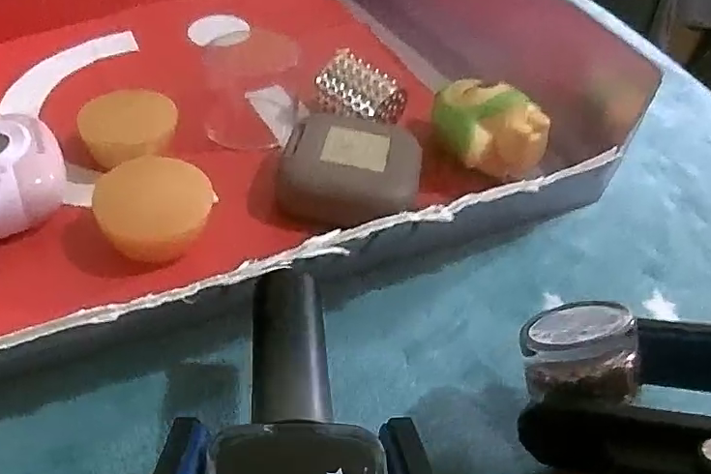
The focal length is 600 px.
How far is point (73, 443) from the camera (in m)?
0.144
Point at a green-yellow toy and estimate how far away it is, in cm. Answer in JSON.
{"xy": [489, 127], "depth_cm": 20.9}
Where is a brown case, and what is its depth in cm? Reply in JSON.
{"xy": [349, 165], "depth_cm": 19.6}
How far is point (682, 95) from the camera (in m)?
0.335
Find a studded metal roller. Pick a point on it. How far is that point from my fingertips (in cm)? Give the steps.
Where the fingertips would meet: pixel (288, 439), depth: about 13.1 cm
Studded metal roller: pixel (361, 98), depth: about 22.0 cm
Forward = object depth - fingertip depth = 22.0 - 13.1 = 8.9 cm
Right of the fingertips: about 2.8 cm
Down from the fingertips: about -10.6 cm
Distance = sqrt(forward^2 + right^2 + down^2) = sqrt(8.9^2 + 2.8^2 + (-10.6)^2) = 14.1 cm
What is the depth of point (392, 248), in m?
0.171
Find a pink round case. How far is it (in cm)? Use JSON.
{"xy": [1, 175], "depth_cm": 17.0}
